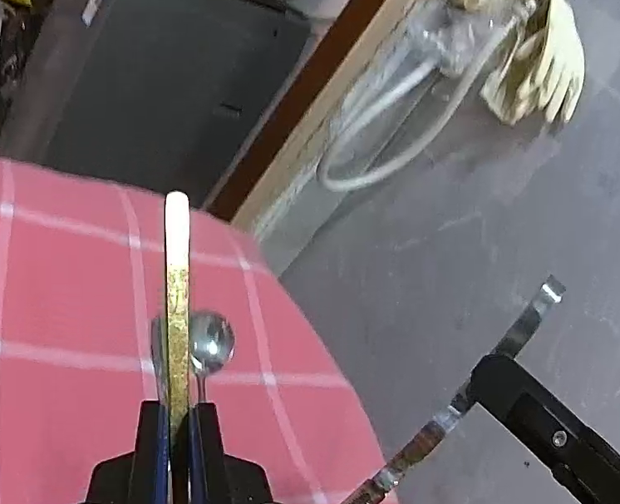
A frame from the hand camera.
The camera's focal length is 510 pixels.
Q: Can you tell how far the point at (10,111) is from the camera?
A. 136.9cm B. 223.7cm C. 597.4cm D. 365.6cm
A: A. 136.9cm
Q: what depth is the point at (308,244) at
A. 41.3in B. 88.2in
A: A. 41.3in
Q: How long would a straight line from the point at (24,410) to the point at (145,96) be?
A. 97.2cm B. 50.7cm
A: A. 97.2cm
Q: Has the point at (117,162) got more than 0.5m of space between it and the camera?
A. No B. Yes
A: B. Yes
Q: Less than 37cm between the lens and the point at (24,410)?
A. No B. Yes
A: B. Yes
